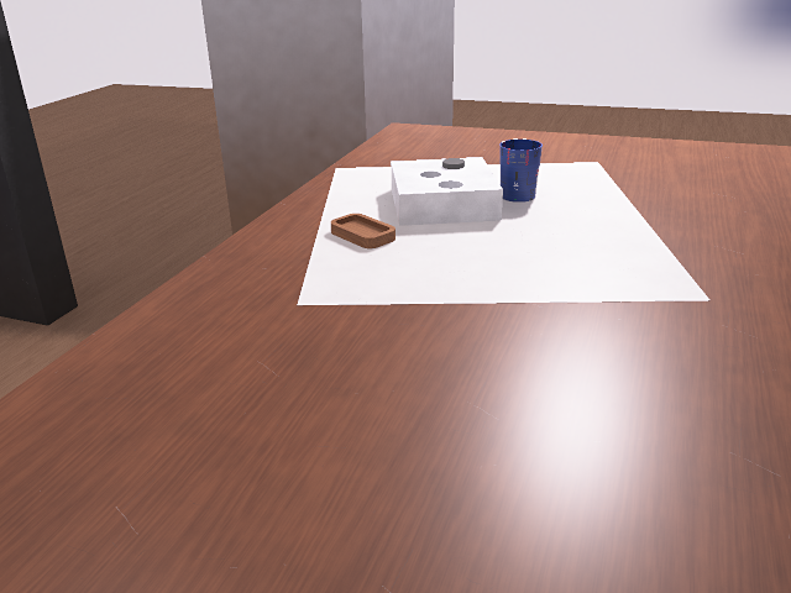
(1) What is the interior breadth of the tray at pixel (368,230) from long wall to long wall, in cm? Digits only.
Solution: 3.9
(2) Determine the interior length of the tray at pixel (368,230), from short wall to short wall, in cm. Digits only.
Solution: 7.6
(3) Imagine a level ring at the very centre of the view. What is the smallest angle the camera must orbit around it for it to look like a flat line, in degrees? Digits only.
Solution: 27
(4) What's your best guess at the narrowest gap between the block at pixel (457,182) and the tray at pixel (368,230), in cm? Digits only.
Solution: 3.2
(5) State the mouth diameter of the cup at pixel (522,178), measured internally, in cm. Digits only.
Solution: 5.8
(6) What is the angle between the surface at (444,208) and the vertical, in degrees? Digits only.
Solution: 0
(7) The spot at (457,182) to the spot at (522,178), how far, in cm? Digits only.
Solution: 10.1
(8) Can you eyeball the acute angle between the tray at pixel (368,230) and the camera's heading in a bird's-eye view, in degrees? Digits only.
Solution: 42
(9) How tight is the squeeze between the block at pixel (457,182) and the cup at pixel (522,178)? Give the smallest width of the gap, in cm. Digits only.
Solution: 1.6
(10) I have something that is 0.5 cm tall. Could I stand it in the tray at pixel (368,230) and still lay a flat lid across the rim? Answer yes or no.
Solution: yes
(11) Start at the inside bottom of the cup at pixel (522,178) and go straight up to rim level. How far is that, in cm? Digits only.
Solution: 7.7
